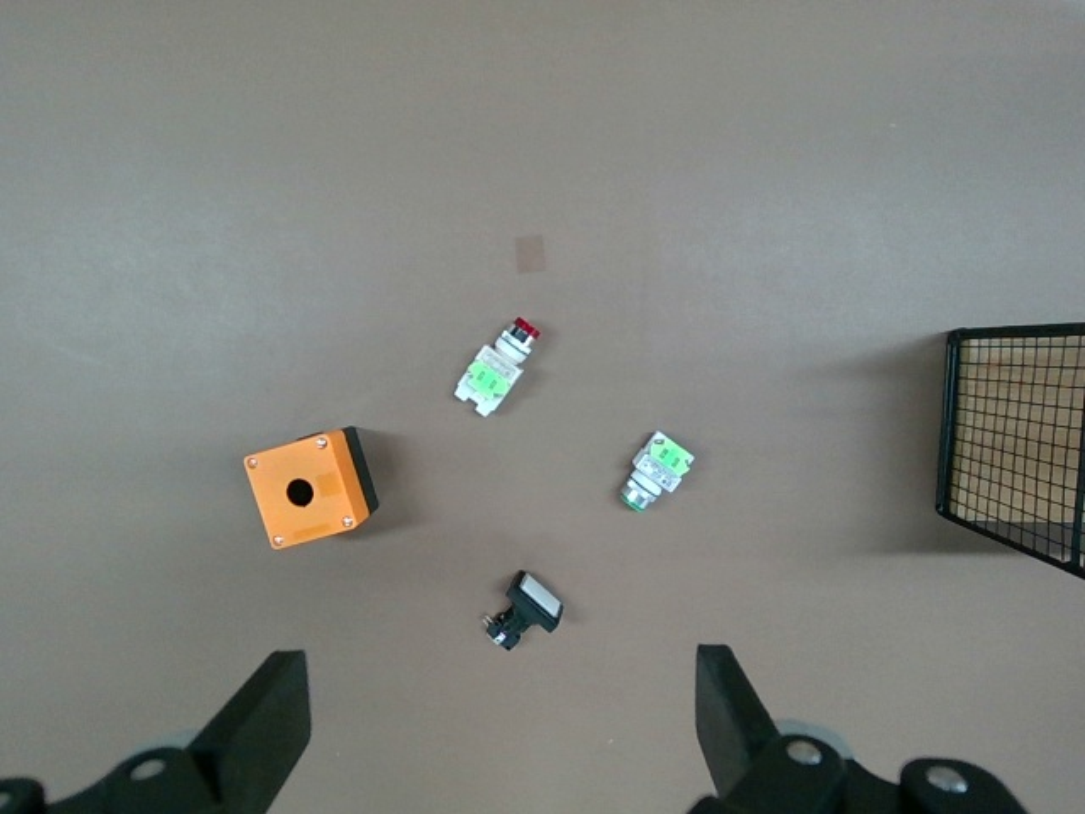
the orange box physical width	87 millimetres
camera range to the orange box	495 millimetres
